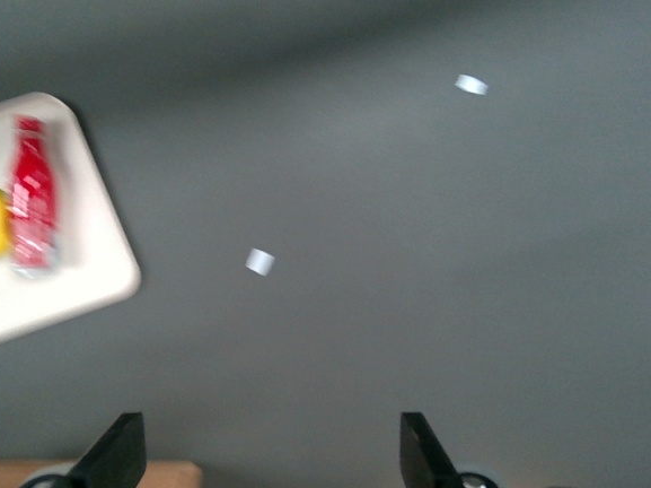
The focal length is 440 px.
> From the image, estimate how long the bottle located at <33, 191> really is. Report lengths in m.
~0.200 m
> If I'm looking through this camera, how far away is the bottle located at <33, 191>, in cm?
~51.9 cm
